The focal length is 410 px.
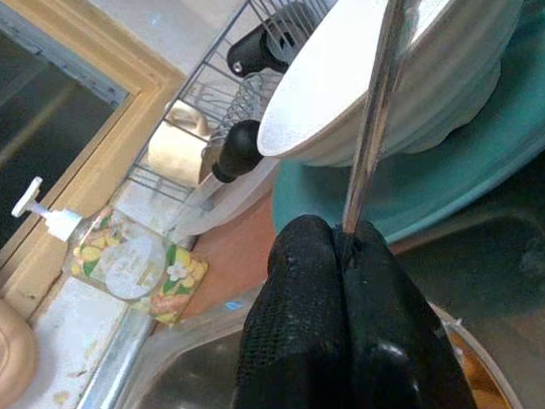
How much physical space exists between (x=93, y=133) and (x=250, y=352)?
0.67 meters

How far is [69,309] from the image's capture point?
1.544 ft

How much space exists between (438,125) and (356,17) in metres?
0.13

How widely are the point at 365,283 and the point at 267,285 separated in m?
0.02

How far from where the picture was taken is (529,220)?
140 mm

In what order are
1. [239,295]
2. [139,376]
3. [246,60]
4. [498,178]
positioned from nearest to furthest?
[498,178] < [239,295] < [139,376] < [246,60]

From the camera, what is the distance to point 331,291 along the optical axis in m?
0.07

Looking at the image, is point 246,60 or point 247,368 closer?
point 247,368

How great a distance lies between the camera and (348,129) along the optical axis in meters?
0.15

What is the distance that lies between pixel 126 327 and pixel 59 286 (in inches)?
3.54

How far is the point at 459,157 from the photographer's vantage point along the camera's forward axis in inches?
7.13

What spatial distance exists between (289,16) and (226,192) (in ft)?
0.77

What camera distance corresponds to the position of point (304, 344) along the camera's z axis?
58 mm

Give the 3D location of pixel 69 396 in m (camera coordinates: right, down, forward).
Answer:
(-0.214, 0.203, 0.435)

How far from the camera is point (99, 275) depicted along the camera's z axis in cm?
39.4

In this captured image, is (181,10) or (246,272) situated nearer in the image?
(246,272)

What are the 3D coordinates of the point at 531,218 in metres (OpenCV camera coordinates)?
(0.093, 0.005, 0.140)

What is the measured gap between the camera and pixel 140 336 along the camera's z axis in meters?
0.46

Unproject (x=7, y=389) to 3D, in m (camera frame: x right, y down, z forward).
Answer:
(-0.254, 0.177, 0.400)

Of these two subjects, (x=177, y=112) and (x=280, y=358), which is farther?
(x=177, y=112)

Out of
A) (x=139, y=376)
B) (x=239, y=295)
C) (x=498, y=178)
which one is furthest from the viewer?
(x=139, y=376)

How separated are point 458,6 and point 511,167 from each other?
55 millimetres

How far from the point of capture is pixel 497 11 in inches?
5.31
